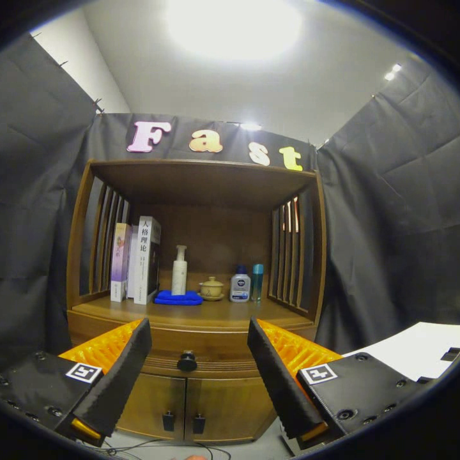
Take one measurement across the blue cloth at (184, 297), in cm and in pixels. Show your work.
Actual span ≈ 13.0 cm
Endpoints: (156, 296), (202, 298)
Span in pixels = √((202 − 156)² + (298 − 296)²) = 46 px
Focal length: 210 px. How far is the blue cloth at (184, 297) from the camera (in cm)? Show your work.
Distance = focal length × actual span / span in pixels = 210 × 13.0 / 46 = 59.3 cm
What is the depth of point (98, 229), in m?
0.500
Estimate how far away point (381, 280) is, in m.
0.787
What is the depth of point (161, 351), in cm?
34.9
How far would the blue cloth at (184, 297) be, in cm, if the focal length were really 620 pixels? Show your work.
Distance = focal length × actual span / span in pixels = 620 × 13.0 / 46 = 175.2 cm
